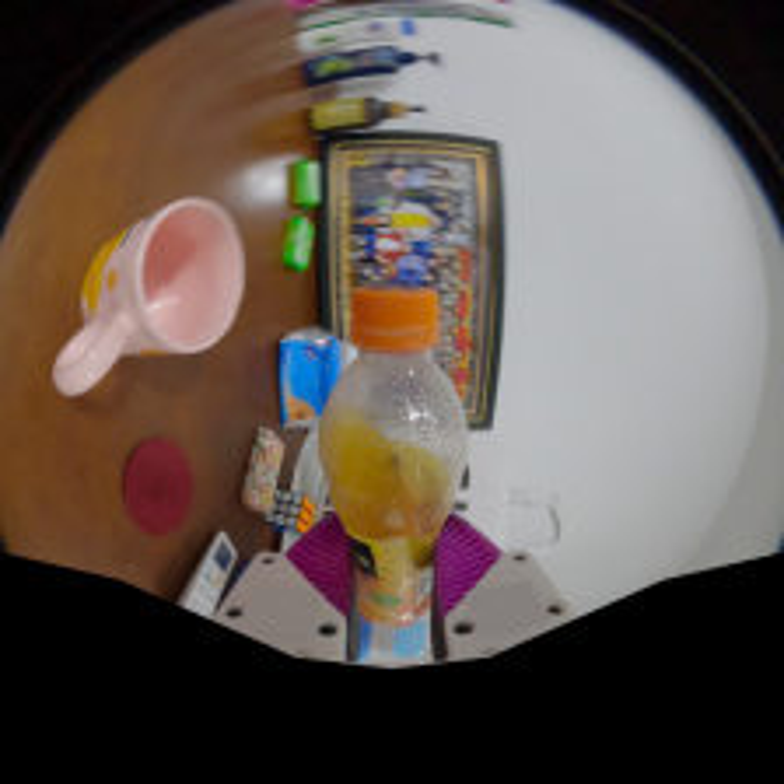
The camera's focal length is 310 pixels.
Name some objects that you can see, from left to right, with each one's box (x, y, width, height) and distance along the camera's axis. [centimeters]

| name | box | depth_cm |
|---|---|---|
| dark red round coaster | [122, 438, 70, 98] | 23.5 |
| white calculator | [178, 532, 60, 88] | 30.2 |
| patterned small box | [242, 427, 42, 87] | 44.5 |
| rubik's cube | [270, 490, 45, 46] | 47.0 |
| blue snack package | [280, 329, 63, 98] | 53.6 |
| green box | [284, 214, 31, 59] | 48.2 |
| green box | [294, 158, 28, 52] | 46.1 |
| framed group photo | [318, 133, 186, 297] | 59.3 |

